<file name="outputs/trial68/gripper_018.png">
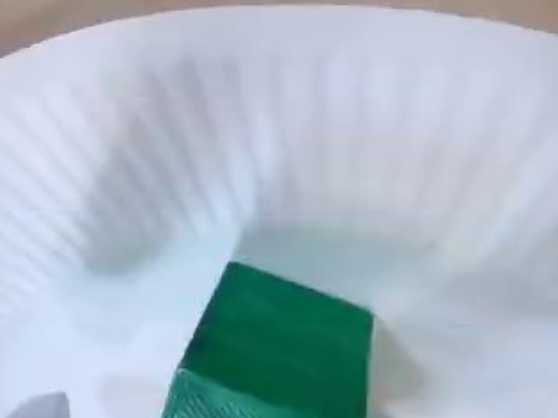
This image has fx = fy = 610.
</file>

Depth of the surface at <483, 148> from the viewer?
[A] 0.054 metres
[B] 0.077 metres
B

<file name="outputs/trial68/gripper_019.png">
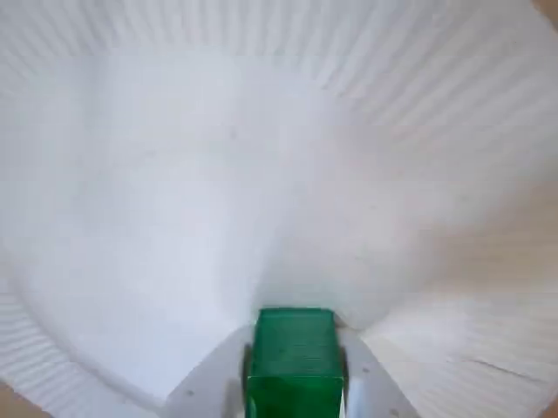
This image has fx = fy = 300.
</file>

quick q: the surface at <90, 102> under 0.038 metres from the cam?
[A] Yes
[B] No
B

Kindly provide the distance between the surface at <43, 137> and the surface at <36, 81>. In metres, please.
0.014 metres

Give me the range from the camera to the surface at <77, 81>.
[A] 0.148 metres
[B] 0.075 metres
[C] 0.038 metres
B

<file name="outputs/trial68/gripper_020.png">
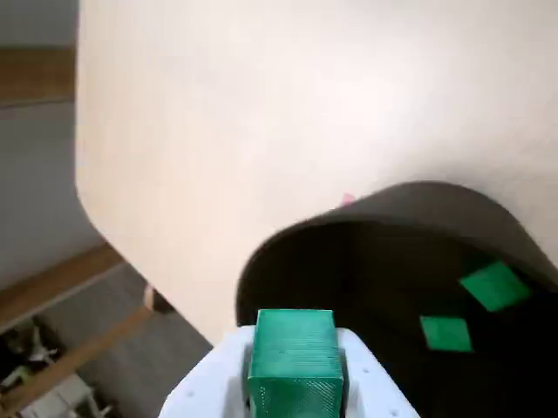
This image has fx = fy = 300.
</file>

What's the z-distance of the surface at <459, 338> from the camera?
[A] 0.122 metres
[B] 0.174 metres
B

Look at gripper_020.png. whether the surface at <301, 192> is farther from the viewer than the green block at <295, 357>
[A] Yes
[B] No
A

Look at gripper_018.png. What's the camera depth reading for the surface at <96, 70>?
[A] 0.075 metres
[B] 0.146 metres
A

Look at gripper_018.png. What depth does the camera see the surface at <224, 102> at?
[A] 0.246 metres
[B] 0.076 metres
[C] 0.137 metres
B

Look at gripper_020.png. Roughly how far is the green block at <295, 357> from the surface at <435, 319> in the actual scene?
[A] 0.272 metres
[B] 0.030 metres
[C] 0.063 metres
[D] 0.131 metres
D

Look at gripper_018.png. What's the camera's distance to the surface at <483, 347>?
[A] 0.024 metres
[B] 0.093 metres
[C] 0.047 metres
B

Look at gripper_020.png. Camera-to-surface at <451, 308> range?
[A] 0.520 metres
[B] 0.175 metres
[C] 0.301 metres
B

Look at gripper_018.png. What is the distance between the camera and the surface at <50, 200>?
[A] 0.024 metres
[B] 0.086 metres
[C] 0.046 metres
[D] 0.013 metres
B

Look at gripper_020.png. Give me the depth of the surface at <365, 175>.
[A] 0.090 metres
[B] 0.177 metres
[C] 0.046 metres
B

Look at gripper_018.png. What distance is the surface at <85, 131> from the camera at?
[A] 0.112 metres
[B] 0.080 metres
B

